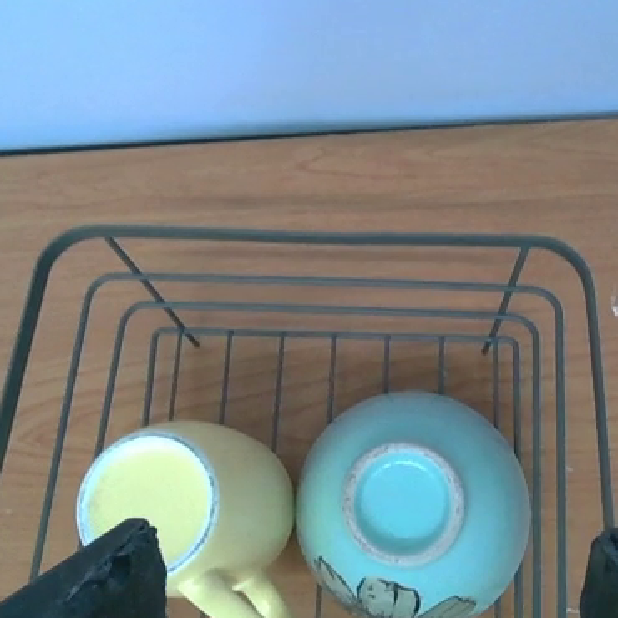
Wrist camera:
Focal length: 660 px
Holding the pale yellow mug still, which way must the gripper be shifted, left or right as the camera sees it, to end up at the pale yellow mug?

left

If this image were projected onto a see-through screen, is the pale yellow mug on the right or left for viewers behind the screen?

right

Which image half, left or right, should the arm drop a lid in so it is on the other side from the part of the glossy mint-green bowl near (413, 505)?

left

